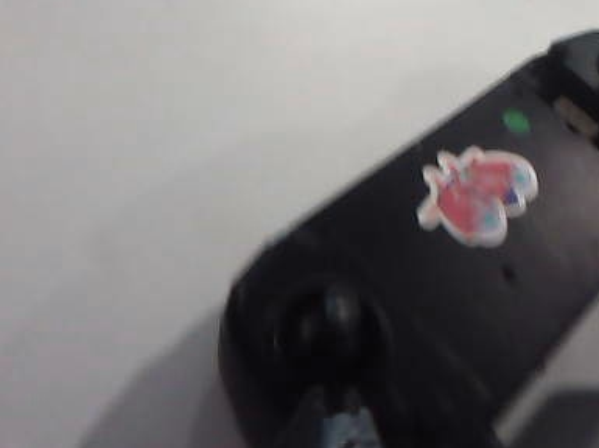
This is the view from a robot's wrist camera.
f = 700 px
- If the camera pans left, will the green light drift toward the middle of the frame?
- no
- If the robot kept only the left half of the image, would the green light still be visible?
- no
